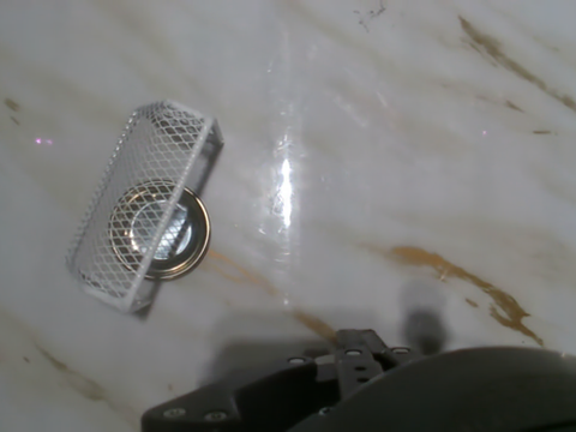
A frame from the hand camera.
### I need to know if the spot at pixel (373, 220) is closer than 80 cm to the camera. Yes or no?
yes

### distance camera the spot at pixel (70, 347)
33.0 cm

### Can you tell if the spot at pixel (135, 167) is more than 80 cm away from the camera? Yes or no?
no

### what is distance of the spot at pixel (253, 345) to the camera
33.7 cm

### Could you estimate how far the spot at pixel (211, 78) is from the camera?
35.1 cm

